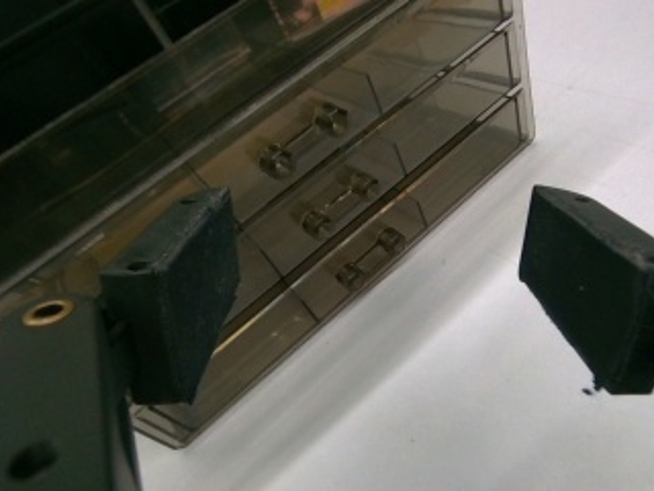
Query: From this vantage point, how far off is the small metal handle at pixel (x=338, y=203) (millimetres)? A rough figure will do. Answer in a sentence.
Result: The distance between the lens and the small metal handle at pixel (x=338, y=203) is 181 millimetres.
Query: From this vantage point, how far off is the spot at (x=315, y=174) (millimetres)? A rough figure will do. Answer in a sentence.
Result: The distance between the lens and the spot at (x=315, y=174) is 172 millimetres.
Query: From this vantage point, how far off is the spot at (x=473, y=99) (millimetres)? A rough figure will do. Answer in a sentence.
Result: The distance between the lens and the spot at (x=473, y=99) is 200 millimetres.
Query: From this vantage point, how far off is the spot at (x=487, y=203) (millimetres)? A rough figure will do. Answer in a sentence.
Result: The distance between the lens and the spot at (x=487, y=203) is 219 millimetres.
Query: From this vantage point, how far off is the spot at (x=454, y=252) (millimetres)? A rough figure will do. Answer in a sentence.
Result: The distance between the lens and the spot at (x=454, y=252) is 207 millimetres.
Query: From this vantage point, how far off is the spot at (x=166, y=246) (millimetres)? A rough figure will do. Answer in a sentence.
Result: The distance between the lens and the spot at (x=166, y=246) is 82 millimetres.
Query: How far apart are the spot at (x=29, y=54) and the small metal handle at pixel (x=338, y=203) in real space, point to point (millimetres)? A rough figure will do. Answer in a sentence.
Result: The small metal handle at pixel (x=338, y=203) lies at a distance from the spot at (x=29, y=54) of about 932 millimetres.
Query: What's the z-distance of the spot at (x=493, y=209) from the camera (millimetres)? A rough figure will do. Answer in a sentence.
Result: The range from the camera to the spot at (x=493, y=209) is 215 millimetres.
